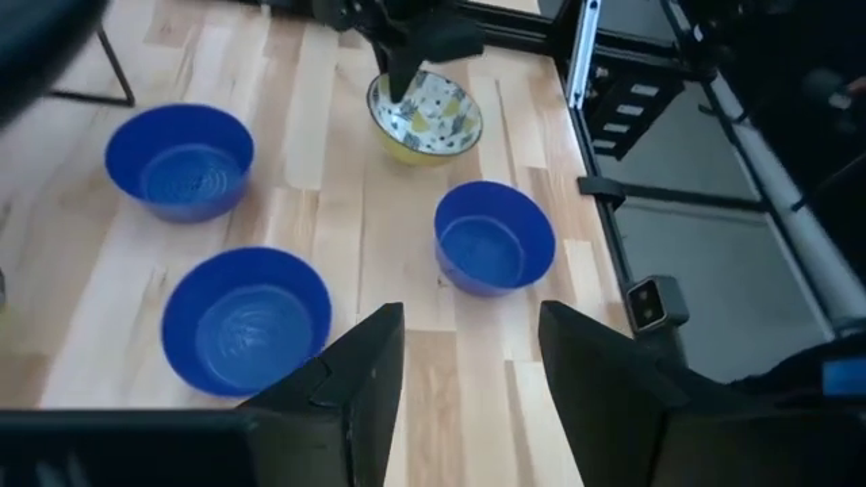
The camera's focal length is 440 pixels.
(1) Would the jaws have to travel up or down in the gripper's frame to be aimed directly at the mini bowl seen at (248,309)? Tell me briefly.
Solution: Move down.
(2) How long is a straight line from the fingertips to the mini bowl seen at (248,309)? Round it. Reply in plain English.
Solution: Straight-line range from the fingertips to the mini bowl seen at (248,309): 31 cm.
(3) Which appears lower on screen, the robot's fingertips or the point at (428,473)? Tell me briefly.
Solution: In the photo, the point at (428,473) appears lower than the robot's fingertips.
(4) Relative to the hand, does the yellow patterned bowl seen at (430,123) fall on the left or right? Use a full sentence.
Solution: The lateral correction needed for the yellow patterned bowl seen at (430,123) is to the left.
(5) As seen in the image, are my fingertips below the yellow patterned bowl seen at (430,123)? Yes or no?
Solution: Yes.
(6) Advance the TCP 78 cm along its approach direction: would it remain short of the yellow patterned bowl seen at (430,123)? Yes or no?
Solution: no
